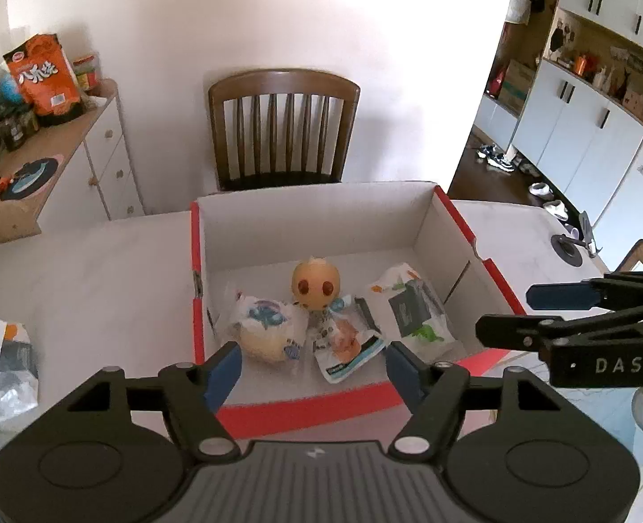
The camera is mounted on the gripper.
<question>I'd like the distance from the camera to the point at (231,276). Answer in centimeters. No need to be exact. Answer in JSON.</question>
<answer>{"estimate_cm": 38}</answer>
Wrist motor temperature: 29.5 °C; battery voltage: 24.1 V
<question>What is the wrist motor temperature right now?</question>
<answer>The wrist motor temperature is 29.5 °C.</answer>
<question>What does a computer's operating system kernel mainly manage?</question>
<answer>Hardware resources and running processes.</answer>
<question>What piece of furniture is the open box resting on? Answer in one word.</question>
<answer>Table</answer>
<question>Taking depth into account, what's the distance between the red-edged cardboard box near (452,220) and the white table near (95,282)? Answer in centimeters. No need to be exact. Answer in JSON.</question>
<answer>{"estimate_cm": 44}</answer>
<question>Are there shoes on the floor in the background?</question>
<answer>Yes, near the white cabinets.</answer>
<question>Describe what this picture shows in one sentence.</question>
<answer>A black gripper faces an open white box with red edges that holds a small orange-tan round figure and several plastic-wrapped items, with a wooden chair and white cabinets behind.</answer>
